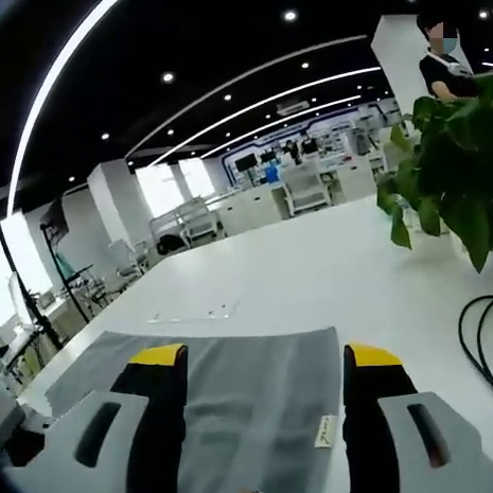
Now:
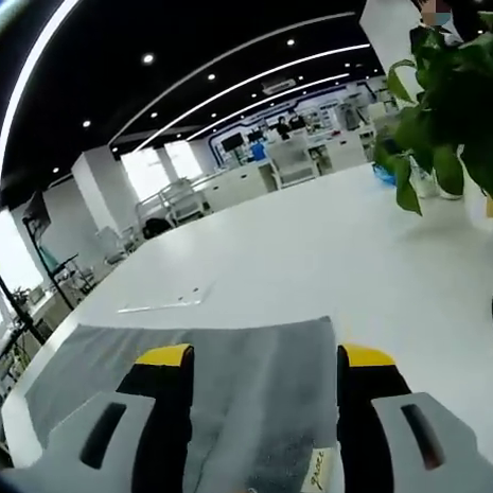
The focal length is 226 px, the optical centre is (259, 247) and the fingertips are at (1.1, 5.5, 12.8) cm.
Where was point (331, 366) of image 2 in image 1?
[336, 369]
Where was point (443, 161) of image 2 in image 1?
[425, 210]
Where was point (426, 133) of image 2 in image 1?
[416, 185]
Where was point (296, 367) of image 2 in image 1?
[307, 366]
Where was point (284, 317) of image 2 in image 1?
[298, 329]
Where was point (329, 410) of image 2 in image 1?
[334, 411]
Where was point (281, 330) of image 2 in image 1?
[295, 338]
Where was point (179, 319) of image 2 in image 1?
[210, 329]
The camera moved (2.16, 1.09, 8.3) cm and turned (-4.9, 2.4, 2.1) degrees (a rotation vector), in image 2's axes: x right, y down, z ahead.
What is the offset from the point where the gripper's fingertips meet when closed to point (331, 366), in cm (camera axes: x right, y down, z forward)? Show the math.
Match in image 1: (336, 369)
Lens distortion: too large to triangulate
Depth by eye ≈ 17.8 cm
Right of the camera ≈ 6.6 cm
Down from the camera ≈ 10.9 cm
From the fingertips = (right, down, depth) - fingertips = (6.6, 10.9, 17.8) - (1.1, 5.5, 12.8) = (5.5, 5.4, 5.0) cm
Would closing now pinch that exact spot? no
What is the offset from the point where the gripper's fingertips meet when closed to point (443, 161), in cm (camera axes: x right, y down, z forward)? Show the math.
Match in image 1: (425, 210)
Lens distortion: too large to triangulate
Depth by eye ≈ 16.7 cm
Right of the camera ≈ 19.7 cm
Down from the camera ≈ -9.2 cm
From the fingertips = (right, down, depth) - fingertips = (19.7, -9.2, 16.7) - (1.1, 5.5, 12.8) = (18.6, -14.7, 3.9) cm
Would closing now pinch that exact spot? no
